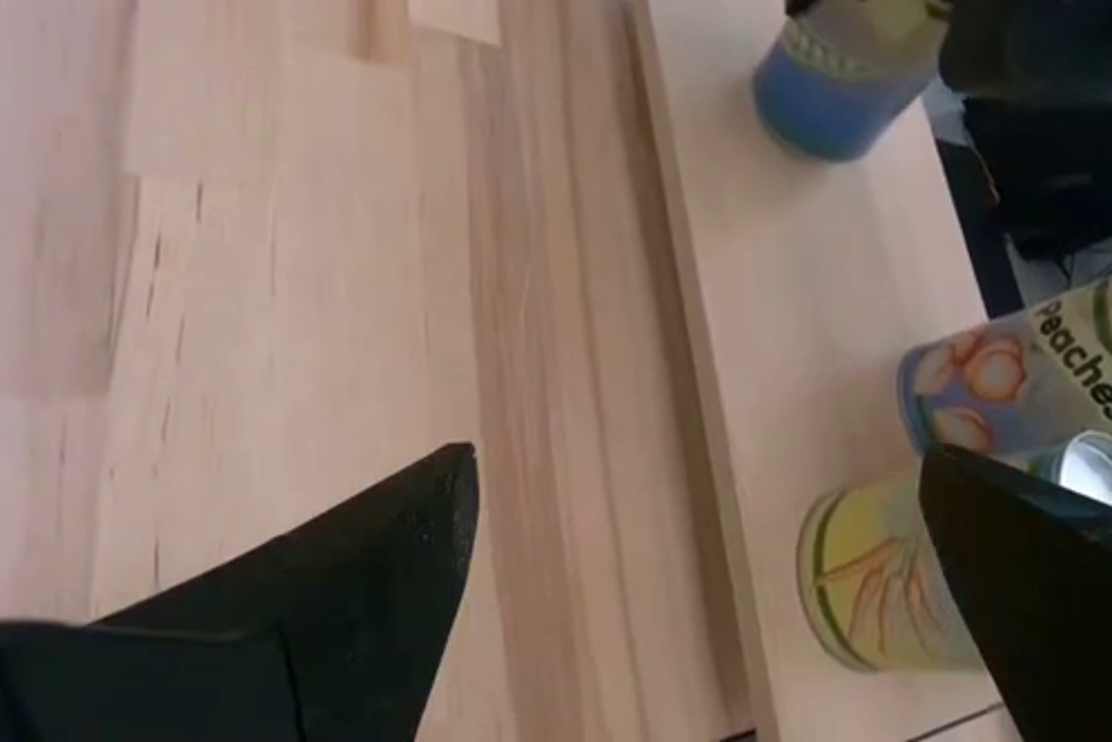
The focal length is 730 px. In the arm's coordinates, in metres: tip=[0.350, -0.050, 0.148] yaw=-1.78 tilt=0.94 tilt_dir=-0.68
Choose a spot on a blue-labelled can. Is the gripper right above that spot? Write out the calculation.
Blue-labelled can: pixel (850, 65)
Going straight down, the gripper lands at: (415, 581)
Error right in the image ≈ 0.117 m
Error up in the image ≈ 0.196 m
Image right, in the arm's axes = (cos(yaw), sin(yaw)) = (cos(-1.78), sin(-1.78)) = (-0.208, -0.978)
Image up, in the arm's axes = (-sin(yaw), cos(yaw)) = (0.978, -0.208)
Move = error right · image right + error up · image up = 0.117 · (-0.208, -0.978) + 0.196 · (0.978, -0.208) = (0.167, -0.155) m
New position = tip + move = (0.350, -0.050) + (0.167, -0.155) = (0.517, -0.205) m
Distance to move = √(0.167² + (-0.155)²) = 0.228 m
Lined up (within 0.02 m)? 0.228 ≥ 0.02, so no
